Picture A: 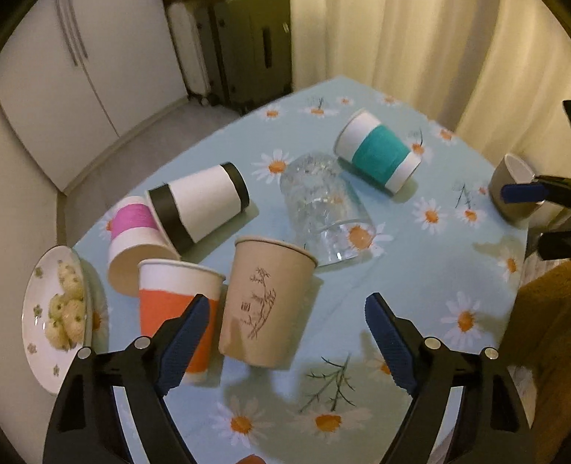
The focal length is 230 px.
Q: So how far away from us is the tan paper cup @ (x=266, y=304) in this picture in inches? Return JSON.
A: {"result_in": 5.8}
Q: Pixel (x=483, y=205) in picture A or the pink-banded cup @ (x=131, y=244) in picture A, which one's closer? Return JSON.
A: {"result": "pink-banded cup @ (x=131, y=244) in picture A"}
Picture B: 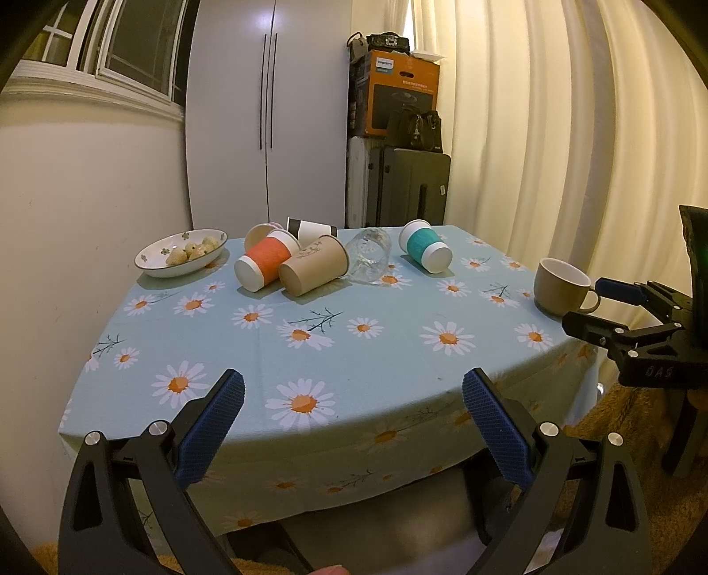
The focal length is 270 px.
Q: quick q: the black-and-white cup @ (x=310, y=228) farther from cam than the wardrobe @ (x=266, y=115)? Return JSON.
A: {"result": false}
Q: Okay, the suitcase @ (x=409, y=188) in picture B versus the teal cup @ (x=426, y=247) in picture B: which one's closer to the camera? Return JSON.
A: {"result": "teal cup"}
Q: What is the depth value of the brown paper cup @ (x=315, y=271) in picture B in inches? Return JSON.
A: {"result_in": 14.7}
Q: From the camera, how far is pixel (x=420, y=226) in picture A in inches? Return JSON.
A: {"result_in": 9.3}
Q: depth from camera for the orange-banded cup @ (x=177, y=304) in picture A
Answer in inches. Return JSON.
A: {"result_in": 5.7}
